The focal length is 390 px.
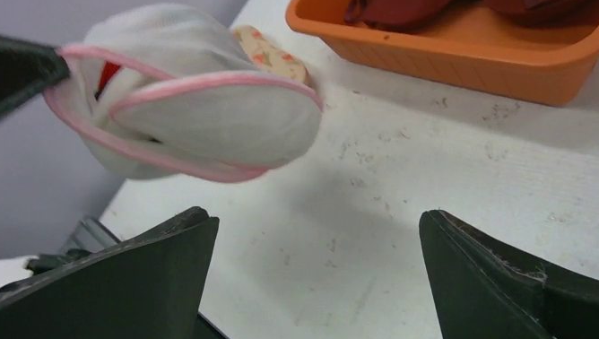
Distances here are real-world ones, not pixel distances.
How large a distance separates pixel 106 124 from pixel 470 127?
0.34 m

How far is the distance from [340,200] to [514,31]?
0.910 ft

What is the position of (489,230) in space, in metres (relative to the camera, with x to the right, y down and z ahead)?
(0.176, 0.056, 0.349)

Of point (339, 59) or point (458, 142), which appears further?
point (339, 59)

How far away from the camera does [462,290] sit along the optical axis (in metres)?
0.10

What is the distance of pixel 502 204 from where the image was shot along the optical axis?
0.35 meters

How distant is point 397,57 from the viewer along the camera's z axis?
1.421ft

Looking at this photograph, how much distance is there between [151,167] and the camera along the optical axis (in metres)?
0.26

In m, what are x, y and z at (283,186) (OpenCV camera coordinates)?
(-0.020, 0.023, 0.516)

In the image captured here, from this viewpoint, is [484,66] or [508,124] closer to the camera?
[484,66]

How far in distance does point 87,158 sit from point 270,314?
489mm

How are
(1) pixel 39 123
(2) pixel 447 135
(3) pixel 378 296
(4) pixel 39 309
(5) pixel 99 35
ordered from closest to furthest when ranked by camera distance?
(4) pixel 39 309 < (5) pixel 99 35 < (3) pixel 378 296 < (2) pixel 447 135 < (1) pixel 39 123

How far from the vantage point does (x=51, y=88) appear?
0.701ft

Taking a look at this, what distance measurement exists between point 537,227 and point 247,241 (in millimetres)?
331

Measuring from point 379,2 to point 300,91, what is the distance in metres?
0.32

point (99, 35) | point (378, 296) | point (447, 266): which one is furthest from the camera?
point (378, 296)

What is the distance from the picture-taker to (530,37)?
16.18 inches

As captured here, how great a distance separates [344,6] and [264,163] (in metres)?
0.35

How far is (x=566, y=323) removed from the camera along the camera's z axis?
0.193ft

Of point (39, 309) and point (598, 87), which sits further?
point (598, 87)

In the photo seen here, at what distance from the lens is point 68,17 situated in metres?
0.65

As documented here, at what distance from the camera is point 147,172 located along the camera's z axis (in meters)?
0.27

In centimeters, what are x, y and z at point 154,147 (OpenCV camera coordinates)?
(-9.0, -1.4, 24.7)
